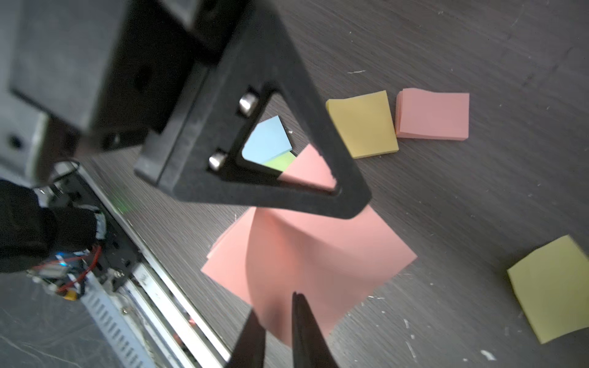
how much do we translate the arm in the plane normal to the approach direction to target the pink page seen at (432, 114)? right 6.8 inches, up 2.0 inches
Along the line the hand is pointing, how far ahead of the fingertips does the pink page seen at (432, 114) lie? approx. 7.4 inches
